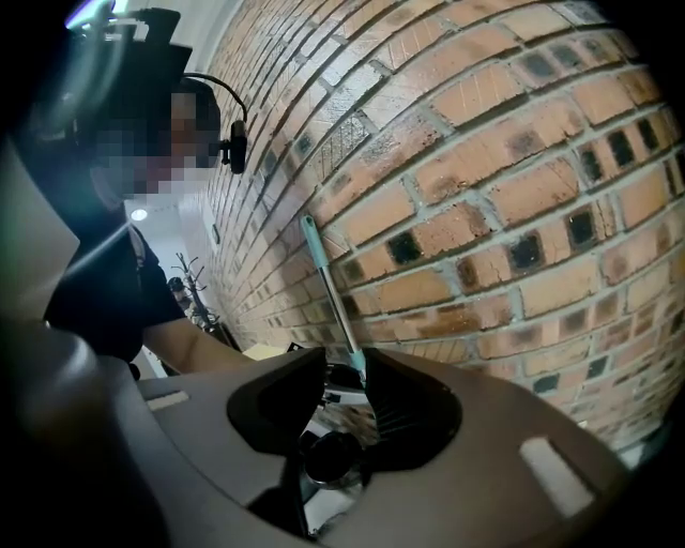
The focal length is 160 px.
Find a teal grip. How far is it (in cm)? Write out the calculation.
Location: (307, 223)
Edges: (305, 215), (323, 267)
Size in pixels = sqrt((323 - 305)^2 + (267 - 215)^2) = 55 px
Actual size: about 10.2 cm
Distance = focal length * actual size / size in pixels = 160 * 10.2 / 55 = 29.7 cm
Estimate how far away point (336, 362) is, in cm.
42.3
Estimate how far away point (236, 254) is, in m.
0.63
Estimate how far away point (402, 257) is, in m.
0.22
